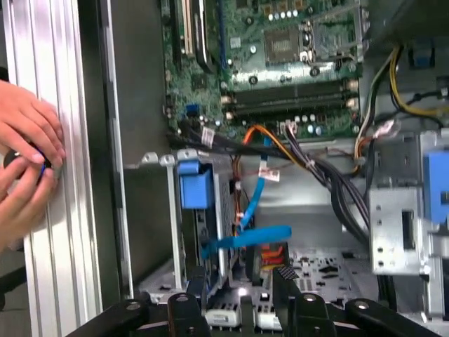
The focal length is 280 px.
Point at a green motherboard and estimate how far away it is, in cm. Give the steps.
Pixel: (281, 67)
Endpoints: (165, 70), (361, 70)
Span in pixels = 361 - 165 = 196 px
Actual span ≈ 24.9 cm
Distance = focal length × actual span / span in pixels = 280 × 24.9 / 196 = 35.6 cm
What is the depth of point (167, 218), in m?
0.366
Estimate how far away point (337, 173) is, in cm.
27.9
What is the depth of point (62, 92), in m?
0.442
